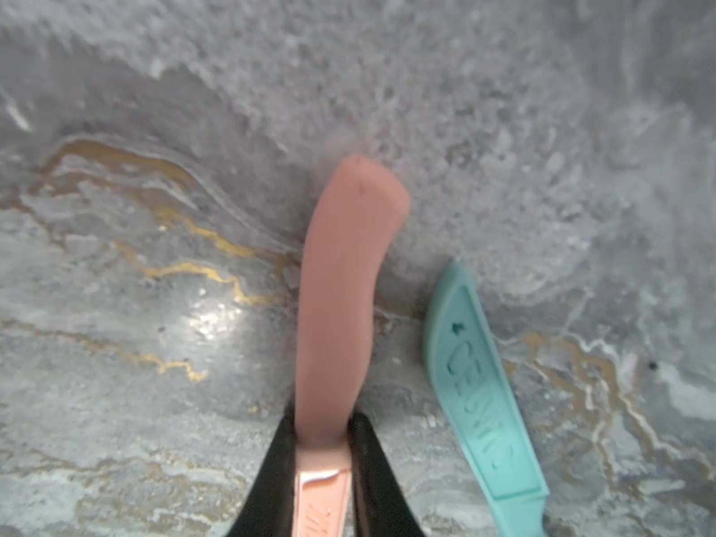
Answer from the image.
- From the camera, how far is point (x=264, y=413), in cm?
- 9.0 centimeters
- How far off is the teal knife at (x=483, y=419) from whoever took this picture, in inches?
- 3.7 inches
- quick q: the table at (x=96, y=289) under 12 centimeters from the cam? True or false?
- true
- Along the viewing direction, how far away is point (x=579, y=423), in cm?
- 10.5 centimeters
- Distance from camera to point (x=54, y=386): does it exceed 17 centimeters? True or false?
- false
